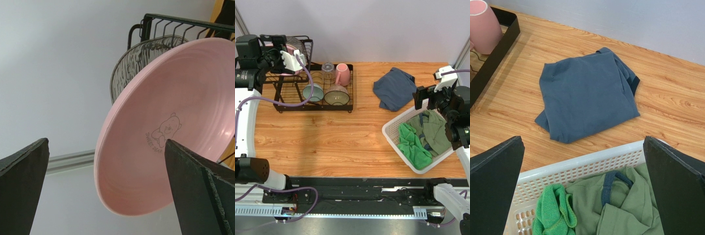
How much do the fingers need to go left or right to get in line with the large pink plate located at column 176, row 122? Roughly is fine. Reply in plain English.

Seen from the wrist camera, the large pink plate located at column 176, row 122 is offset from the fingertips by 0.08 m right.

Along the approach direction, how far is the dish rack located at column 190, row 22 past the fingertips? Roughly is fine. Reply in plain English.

To be level with the dish rack located at column 190, row 22, the gripper must still advance 0.19 m.

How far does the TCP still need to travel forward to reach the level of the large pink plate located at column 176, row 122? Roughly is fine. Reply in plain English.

Along where the gripper points, the separation between its tips and the large pink plate located at column 176, row 122 is 0.07 m.

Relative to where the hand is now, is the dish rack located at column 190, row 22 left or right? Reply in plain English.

Relative to the gripper, the dish rack located at column 190, row 22 is on the right.

